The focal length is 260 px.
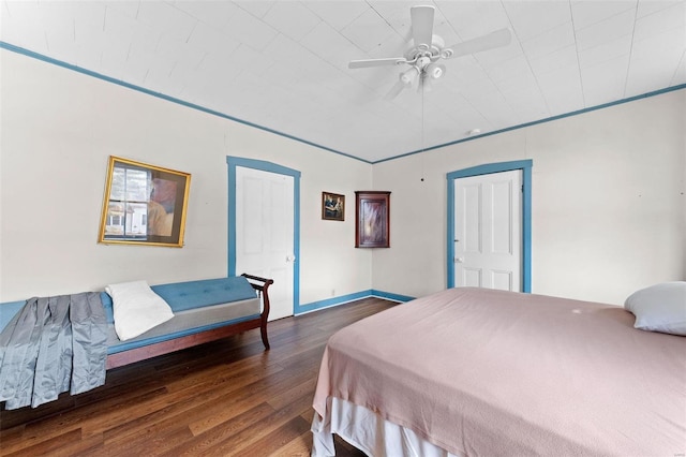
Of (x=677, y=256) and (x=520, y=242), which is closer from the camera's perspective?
(x=677, y=256)

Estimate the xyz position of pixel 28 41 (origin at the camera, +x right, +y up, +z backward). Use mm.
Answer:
(-2425, 1441, -2020)

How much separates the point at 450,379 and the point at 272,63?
8.36 feet

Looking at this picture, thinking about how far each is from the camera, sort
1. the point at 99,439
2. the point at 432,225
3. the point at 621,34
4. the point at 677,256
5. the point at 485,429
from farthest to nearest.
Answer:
the point at 432,225 > the point at 677,256 > the point at 621,34 > the point at 99,439 > the point at 485,429

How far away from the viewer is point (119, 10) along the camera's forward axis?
173 centimetres

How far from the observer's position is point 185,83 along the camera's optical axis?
2.55 metres

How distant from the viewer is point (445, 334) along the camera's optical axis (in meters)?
1.39

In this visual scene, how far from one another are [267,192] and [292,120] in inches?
39.9

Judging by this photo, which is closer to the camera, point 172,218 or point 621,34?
point 621,34

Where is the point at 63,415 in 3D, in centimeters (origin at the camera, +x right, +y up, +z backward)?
(-188, -126, -177)

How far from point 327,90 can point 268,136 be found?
135 centimetres

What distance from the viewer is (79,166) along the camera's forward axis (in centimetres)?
235

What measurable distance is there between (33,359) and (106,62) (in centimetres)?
232

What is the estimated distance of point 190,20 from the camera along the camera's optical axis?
180 centimetres

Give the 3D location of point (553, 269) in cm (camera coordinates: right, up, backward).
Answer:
(259, -51, -322)

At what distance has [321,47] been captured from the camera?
2.04 meters

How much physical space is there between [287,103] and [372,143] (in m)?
1.66

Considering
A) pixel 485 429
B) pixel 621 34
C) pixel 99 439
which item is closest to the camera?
pixel 485 429

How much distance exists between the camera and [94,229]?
2410mm

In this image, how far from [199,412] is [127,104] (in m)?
2.85

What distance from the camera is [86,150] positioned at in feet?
7.82

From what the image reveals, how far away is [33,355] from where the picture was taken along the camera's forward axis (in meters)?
1.56

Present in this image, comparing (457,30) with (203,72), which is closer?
(457,30)
